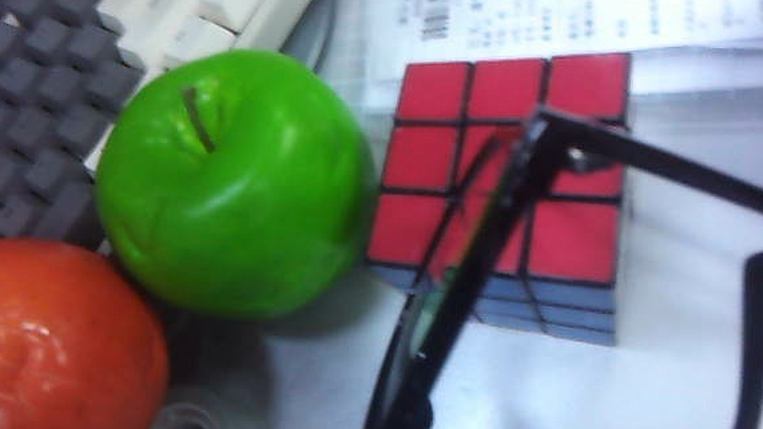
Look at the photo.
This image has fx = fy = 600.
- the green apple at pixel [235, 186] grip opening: 7.5 cm
